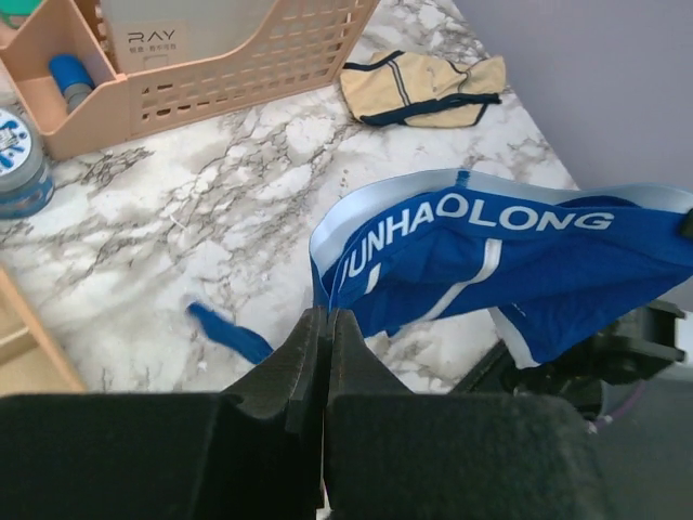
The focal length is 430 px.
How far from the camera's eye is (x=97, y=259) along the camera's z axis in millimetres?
364

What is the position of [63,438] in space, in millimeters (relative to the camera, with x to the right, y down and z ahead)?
(-21, 13, 31)

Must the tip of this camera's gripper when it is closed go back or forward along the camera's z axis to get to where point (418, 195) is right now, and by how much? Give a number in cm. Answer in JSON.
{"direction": "forward", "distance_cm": 7.2}

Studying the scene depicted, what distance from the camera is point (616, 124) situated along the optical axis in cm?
62.7

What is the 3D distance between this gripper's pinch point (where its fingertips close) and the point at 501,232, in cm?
13.7

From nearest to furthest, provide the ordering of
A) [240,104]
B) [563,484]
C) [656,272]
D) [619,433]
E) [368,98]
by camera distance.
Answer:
[563,484] → [656,272] → [240,104] → [368,98] → [619,433]

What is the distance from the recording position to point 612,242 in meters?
0.243

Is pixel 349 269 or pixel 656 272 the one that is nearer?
pixel 349 269

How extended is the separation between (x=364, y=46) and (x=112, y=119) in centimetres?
35.3

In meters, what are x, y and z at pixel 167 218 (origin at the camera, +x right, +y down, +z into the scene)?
(-0.172, -0.044, 0.399)

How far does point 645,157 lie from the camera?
62.2 centimetres

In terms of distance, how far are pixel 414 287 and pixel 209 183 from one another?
0.271 meters

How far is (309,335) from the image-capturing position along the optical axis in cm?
11.1

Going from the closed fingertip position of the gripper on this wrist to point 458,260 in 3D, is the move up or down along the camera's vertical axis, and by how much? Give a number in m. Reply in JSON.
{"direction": "up", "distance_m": 0.022}

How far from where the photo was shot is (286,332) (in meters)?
0.416

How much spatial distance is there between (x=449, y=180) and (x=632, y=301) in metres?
0.144

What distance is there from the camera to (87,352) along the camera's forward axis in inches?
13.44

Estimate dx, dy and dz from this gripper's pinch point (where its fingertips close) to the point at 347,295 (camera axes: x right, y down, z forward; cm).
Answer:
(0.5, -0.6, 4.0)

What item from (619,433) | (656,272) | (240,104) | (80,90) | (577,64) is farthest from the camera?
(577,64)

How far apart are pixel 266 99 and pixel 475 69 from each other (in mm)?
338

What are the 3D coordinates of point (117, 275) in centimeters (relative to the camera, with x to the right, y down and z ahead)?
(-20.3, 0.9, 36.7)

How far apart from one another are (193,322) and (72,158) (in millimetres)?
184

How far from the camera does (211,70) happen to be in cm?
37.9

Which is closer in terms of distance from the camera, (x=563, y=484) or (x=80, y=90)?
(x=563, y=484)

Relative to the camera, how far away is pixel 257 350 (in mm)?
394

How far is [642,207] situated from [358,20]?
1.105 ft

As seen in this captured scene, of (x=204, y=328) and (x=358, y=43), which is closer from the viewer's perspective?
(x=204, y=328)
